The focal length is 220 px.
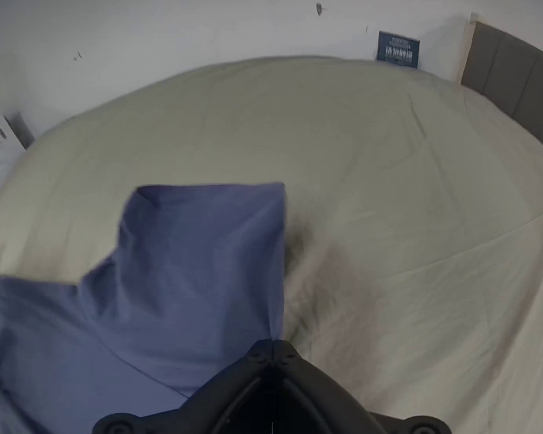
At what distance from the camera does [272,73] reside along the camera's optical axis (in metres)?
0.483

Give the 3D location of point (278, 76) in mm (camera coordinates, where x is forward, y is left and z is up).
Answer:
(465, -15, 336)

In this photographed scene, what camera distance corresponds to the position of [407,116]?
313mm

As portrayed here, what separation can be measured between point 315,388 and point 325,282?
0.109 metres

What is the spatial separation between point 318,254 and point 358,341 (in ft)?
0.249

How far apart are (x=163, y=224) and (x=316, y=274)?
139 millimetres

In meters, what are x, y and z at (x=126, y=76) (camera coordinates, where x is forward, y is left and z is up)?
(0.680, 0.594, 0.606)

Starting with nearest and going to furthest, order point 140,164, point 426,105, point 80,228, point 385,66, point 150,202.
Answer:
1. point 150,202
2. point 80,228
3. point 140,164
4. point 426,105
5. point 385,66

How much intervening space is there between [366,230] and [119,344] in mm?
234

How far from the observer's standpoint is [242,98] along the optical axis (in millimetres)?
387

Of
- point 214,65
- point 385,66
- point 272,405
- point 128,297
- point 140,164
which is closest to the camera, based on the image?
point 272,405

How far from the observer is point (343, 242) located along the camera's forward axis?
18.3cm

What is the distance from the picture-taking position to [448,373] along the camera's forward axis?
104 mm

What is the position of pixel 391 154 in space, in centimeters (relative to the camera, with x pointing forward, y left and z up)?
(25.0, -15.1, 8.3)

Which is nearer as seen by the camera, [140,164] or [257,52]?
[140,164]

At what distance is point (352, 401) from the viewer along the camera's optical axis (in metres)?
0.050

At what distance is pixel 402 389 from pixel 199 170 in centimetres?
29.6

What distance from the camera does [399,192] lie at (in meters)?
0.212

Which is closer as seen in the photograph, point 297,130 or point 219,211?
point 219,211

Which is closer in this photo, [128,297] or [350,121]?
[128,297]

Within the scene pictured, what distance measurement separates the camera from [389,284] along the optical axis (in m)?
0.156

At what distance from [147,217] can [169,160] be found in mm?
125

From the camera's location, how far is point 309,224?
19.7cm
